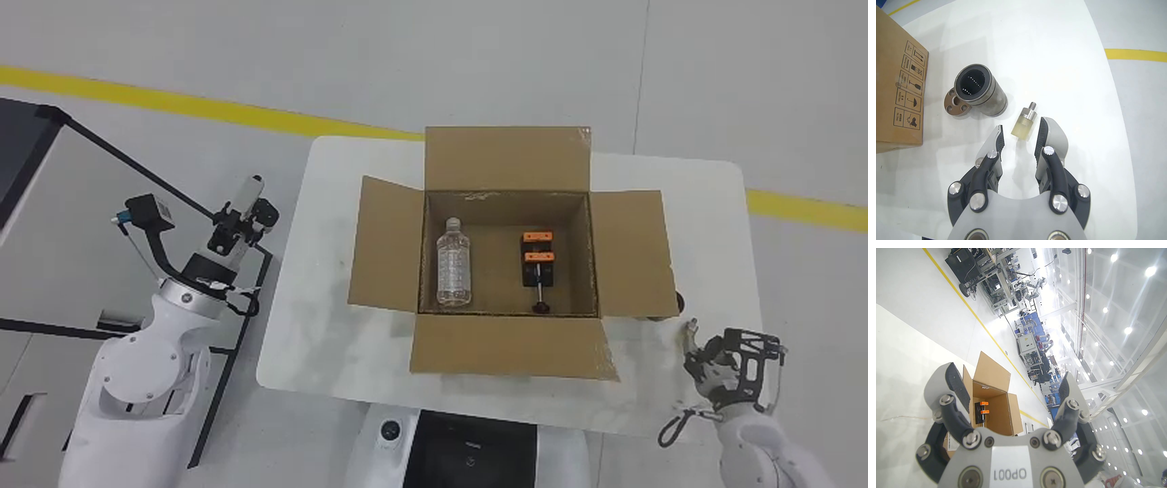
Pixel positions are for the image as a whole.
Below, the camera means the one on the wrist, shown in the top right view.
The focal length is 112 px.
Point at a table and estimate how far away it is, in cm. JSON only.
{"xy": [1058, 68], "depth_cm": 19.7}
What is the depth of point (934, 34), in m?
0.28
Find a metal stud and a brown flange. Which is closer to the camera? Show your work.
Metal stud: pixel (1025, 120), depth ≈ 16.9 cm
Brown flange: pixel (954, 105), depth ≈ 19.5 cm
Comparison: 16.9 < 19.5
Answer: metal stud
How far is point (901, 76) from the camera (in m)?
0.19
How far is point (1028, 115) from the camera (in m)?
0.17
